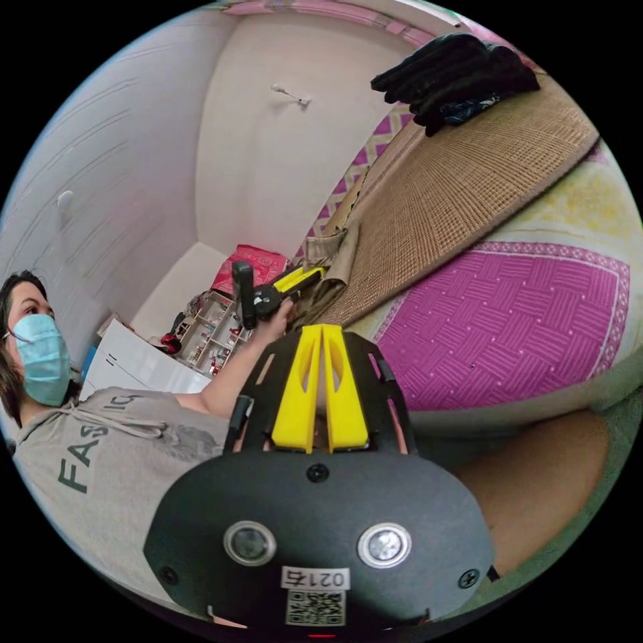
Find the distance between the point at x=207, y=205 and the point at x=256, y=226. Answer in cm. around 122.1 centimeters
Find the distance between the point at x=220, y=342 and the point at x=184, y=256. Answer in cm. around 229.0 centimeters
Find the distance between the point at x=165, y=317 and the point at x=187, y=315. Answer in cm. around 53.1 centimeters
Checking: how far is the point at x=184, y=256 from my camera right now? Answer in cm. around 362.7 centimeters
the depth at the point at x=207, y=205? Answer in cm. around 298.5 centimeters
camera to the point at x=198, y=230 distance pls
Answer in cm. around 363.5 centimeters
